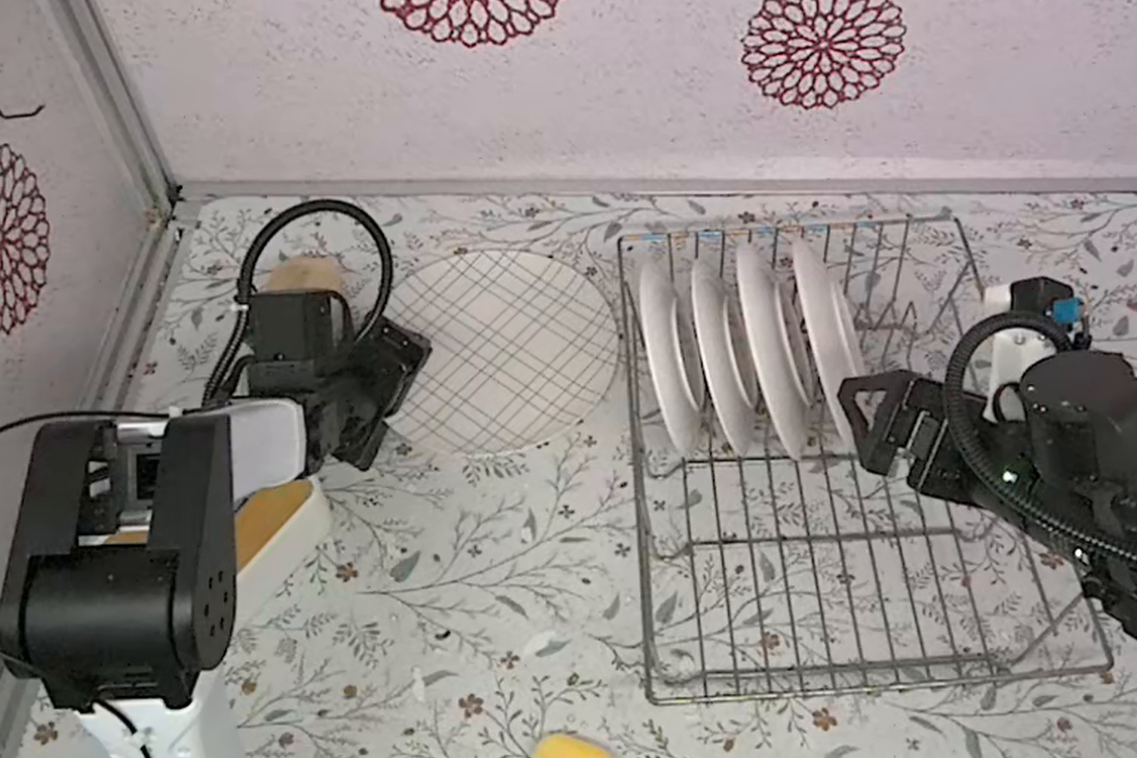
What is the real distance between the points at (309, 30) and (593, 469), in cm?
52.7
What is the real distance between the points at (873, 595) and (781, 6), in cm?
57.6
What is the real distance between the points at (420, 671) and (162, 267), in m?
0.56
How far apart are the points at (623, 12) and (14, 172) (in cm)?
58.9
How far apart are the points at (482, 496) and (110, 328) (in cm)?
48.6
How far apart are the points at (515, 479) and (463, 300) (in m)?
0.22
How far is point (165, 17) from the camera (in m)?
1.10
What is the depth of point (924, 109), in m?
1.22
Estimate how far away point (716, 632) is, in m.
0.91
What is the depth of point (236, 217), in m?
1.21
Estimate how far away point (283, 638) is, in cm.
91.1
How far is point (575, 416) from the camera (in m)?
1.04
